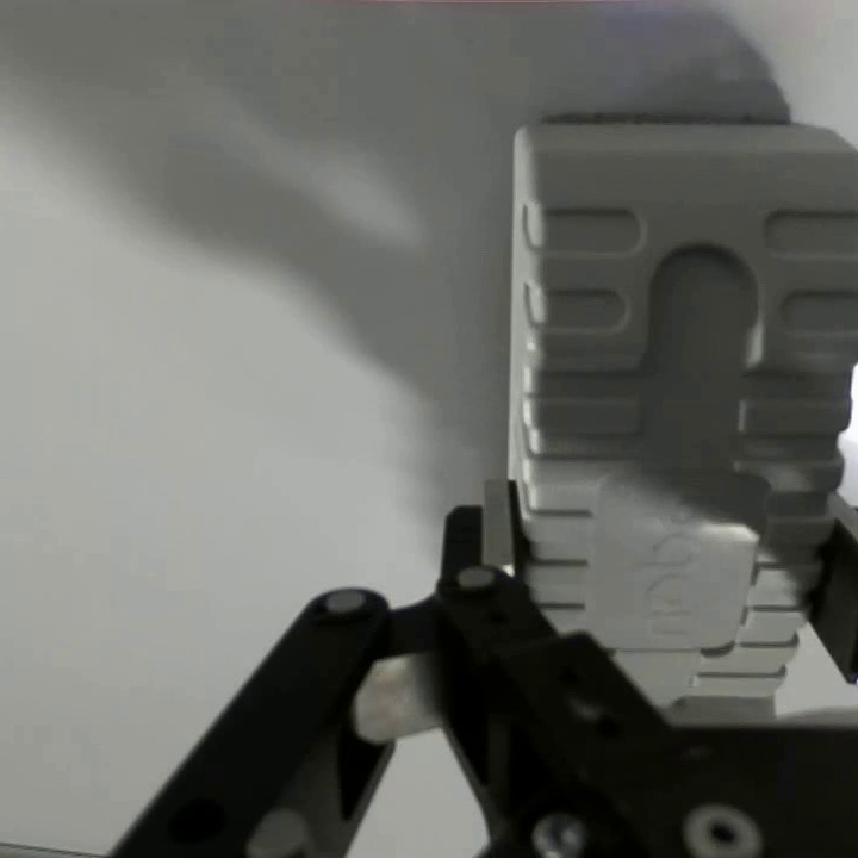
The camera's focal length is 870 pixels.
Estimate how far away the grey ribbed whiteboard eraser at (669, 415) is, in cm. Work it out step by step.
Actual size ≈ 5.4 cm
Endpoints: (512, 413), (849, 419)
Size in pixels = sqrt((849 - 512)^2 + (419 - 413)^2) = 337 px
Depth = focal length * actual size / size in pixels = 870 * 5.4 / 337 = 13.9 cm
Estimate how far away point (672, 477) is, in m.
0.144
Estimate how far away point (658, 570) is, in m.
0.151
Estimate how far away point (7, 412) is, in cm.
19.3
